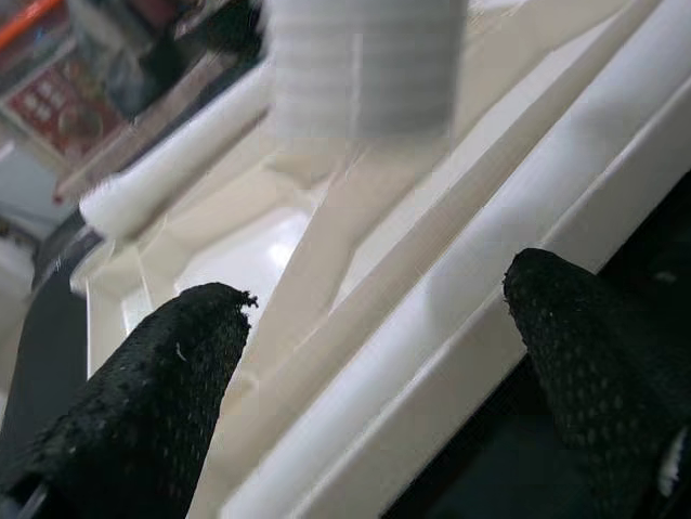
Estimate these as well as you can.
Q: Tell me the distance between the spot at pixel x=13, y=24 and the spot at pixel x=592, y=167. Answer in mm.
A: 1174 millimetres
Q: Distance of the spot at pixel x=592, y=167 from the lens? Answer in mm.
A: 144 millimetres
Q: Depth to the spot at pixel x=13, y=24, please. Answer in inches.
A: 35.9 inches
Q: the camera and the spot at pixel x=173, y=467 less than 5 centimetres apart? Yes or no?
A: No
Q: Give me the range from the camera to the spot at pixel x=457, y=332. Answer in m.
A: 0.139 metres
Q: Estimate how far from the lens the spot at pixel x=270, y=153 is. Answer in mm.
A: 375 millimetres
